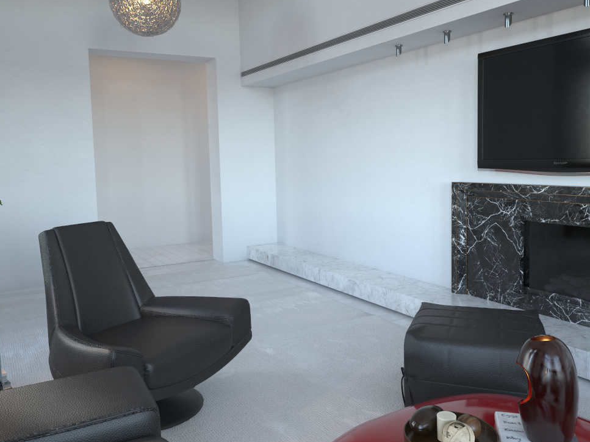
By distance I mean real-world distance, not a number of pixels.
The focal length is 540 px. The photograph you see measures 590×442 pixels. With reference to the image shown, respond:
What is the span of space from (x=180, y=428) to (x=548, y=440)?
1.44m

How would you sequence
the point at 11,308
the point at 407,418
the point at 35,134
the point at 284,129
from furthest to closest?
the point at 284,129 > the point at 35,134 > the point at 11,308 > the point at 407,418

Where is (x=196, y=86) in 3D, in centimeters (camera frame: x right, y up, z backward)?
(-131, 180, -717)

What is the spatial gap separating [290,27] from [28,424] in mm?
4060

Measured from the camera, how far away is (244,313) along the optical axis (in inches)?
100

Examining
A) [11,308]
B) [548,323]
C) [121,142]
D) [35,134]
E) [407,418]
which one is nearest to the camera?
[407,418]

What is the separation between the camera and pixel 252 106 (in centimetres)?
587

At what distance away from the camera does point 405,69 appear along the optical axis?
4085mm

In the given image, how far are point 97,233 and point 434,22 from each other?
230 cm

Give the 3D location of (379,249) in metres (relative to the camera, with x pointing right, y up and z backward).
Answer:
(0.71, -0.23, -4.54)

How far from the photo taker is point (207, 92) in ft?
19.3

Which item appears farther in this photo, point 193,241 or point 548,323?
point 193,241

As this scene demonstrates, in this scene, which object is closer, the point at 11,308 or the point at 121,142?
the point at 11,308

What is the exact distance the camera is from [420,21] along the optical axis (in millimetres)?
3364

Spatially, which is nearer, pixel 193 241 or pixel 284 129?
pixel 284 129

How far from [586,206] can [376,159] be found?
187cm

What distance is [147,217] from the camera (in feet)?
23.0

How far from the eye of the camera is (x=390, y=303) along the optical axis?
386cm

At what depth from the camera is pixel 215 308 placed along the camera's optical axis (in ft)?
8.42

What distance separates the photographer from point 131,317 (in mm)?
2643

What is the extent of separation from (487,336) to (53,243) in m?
1.92

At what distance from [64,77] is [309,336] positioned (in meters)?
3.37

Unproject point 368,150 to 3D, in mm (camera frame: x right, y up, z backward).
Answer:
(625, 595, -4560)
